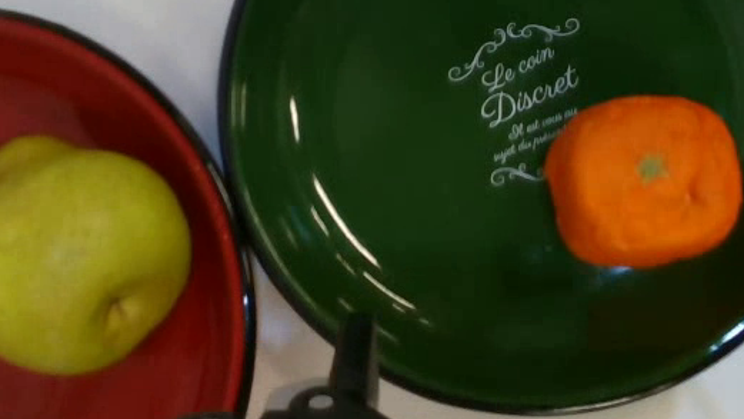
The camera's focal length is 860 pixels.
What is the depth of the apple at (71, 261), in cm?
29.7
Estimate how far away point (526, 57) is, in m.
0.341
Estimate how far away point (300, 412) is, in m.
0.126
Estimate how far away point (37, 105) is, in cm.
35.5
